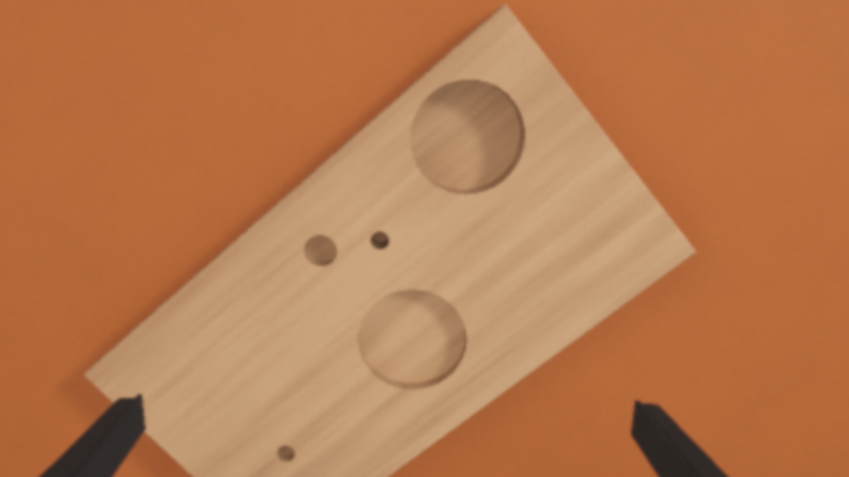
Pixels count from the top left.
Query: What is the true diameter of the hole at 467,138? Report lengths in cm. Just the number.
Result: 3
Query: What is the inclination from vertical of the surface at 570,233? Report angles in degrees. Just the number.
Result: 90
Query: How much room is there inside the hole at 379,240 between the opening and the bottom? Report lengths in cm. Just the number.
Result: 1
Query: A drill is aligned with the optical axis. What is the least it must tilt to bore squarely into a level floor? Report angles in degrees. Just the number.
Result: 16
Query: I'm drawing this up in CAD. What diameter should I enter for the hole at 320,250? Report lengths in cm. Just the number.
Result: 1
